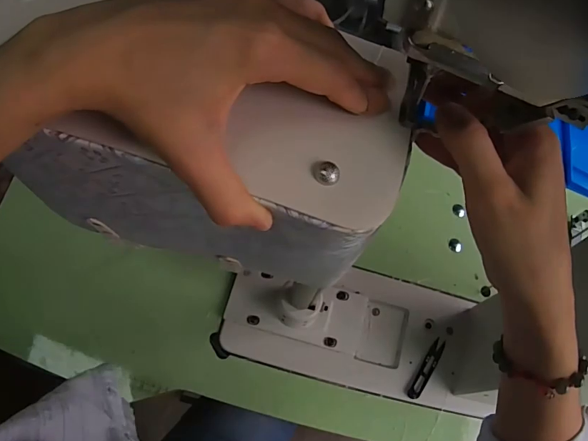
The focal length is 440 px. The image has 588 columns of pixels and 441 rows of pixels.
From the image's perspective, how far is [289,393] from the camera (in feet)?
1.98

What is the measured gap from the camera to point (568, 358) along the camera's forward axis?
20.2cm

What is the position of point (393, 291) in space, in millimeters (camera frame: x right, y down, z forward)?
(157, 109, 670)

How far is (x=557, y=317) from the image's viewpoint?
0.19 metres

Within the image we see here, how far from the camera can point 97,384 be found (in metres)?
0.42

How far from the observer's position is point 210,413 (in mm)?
601

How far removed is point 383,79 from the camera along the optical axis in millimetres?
231

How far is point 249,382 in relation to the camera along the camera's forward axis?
609 mm

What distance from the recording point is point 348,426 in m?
0.59

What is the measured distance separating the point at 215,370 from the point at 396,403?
0.28 meters

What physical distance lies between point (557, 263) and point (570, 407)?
0.11 m

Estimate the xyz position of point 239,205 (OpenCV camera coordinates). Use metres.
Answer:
(-0.024, -0.007, 0.197)

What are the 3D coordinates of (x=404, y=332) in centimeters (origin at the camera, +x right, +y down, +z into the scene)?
(17.3, 16.8, 64.7)

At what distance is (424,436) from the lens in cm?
58.8
